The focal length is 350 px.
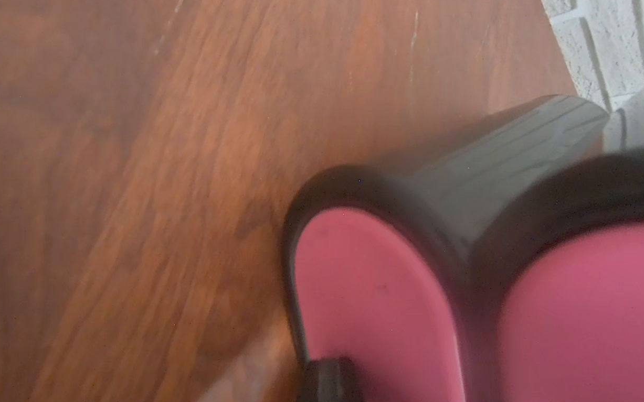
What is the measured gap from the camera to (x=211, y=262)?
0.097 metres

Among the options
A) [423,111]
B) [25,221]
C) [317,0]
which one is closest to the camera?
[25,221]

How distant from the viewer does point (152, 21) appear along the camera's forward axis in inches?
3.26

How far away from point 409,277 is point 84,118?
0.248 feet

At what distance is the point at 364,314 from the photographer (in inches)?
3.40

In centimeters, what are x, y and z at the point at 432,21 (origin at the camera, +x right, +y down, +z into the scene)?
(5.6, -8.5, 16.9)

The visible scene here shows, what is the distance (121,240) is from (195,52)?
0.153 feet

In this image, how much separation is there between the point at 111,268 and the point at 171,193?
0.020 meters

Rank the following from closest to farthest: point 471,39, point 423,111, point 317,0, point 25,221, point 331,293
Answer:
point 25,221 → point 331,293 → point 317,0 → point 423,111 → point 471,39

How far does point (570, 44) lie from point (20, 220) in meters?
0.519

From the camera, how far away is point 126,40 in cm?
8.0

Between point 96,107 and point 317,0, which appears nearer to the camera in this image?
point 96,107

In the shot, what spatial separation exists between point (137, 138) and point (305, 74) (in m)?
0.056

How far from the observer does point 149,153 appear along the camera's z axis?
84mm

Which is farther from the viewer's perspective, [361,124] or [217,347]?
[361,124]

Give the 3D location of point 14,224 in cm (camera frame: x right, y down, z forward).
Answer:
(-5.8, 0.4, 7.0)

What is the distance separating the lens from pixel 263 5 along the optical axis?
4.06 inches

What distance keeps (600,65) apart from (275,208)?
505 mm

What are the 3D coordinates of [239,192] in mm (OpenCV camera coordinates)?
(-23, -3, 101)

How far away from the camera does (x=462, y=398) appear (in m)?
0.074

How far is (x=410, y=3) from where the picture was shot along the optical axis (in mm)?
156

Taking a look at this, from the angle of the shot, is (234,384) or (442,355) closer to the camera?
(442,355)

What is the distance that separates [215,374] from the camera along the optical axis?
99 millimetres
